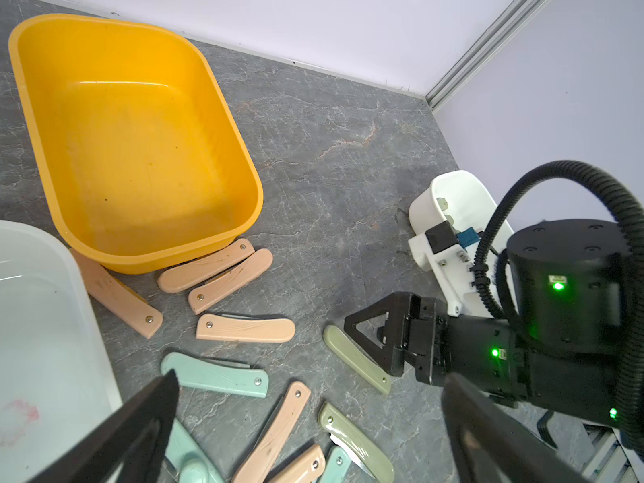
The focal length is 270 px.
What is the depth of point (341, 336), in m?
0.319
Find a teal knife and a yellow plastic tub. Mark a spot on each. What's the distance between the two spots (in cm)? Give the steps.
Teal knife: pixel (221, 376), depth ≈ 24.7 cm
Yellow plastic tub: pixel (154, 188), depth ≈ 29.2 cm
Gap across the image ≈ 18.9 cm
Depth gap = 29.2 - 24.7 = 4.5 cm
Total distance = sqrt(gap across the image^2 + depth gap^2) = sqrt(18.9^2 + 4.5^2) = 19.4 cm
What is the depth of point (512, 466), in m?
0.064
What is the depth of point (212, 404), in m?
0.243
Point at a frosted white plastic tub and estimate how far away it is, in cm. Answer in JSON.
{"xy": [14, 389], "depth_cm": 19.5}
